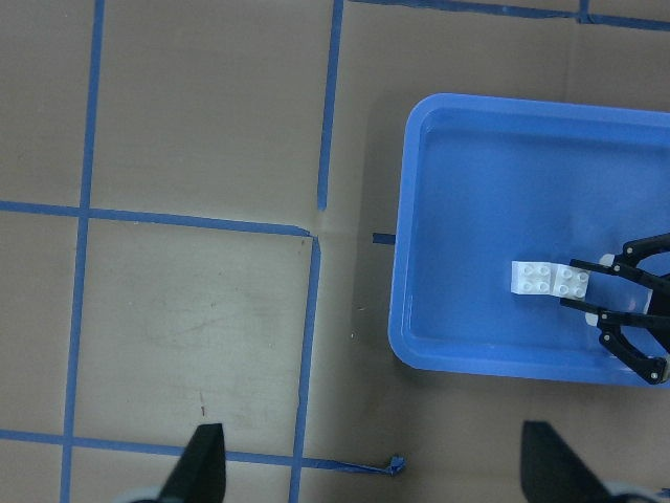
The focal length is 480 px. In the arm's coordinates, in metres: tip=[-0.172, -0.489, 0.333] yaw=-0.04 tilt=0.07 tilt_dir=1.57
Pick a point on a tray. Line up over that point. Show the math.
Tray: pixel (510, 180)
Spot straight below the gripper: (351, 297)
Error right in the image ~ 0.163 m
Error up in the image ~ 0.118 m
Image right, in the arm's axes = (cos(yaw), sin(yaw)) = (cos(-0.04), sin(-0.04)) = (0.999, -0.040)
Image up, in the arm's axes = (-sin(yaw), cos(yaw)) = (0.040, 0.999)
Move = error right * image right + error up * image up = 0.163 * (0.999, -0.040) + 0.118 * (0.040, 0.999) = (0.168, 0.111) m
Target = tip + move = (-0.172, -0.489) + (0.168, 0.111) = (-0.004, -0.378) m
Distance to move = sqrt(0.168**2 + 0.111**2) = 0.201 m
Lined up before the move (within 0.02 m)? 0.201 >= 0.02, so no
